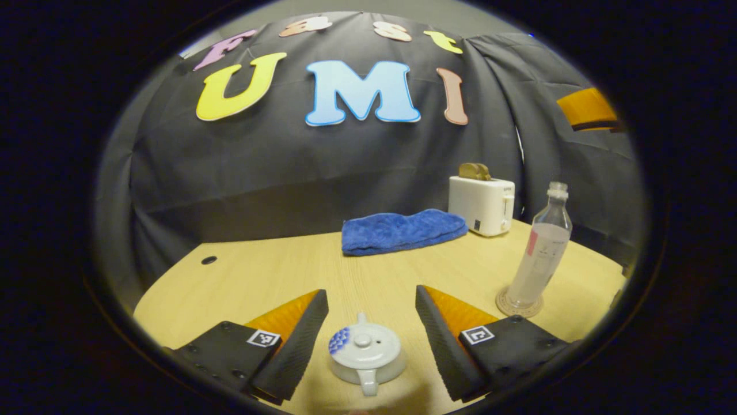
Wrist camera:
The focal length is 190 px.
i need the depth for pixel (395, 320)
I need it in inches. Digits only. 8.4
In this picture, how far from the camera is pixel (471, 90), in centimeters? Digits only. 53.7
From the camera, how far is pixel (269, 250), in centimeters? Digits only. 46.6
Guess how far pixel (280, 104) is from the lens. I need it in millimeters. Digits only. 423
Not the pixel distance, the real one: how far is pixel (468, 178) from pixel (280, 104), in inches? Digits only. 25.0
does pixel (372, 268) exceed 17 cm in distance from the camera Yes
